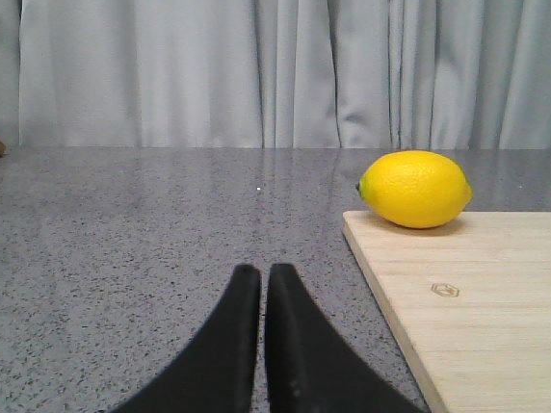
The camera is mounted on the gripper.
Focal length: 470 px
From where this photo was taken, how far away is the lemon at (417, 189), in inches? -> 14.8
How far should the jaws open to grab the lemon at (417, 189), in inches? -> 2.9
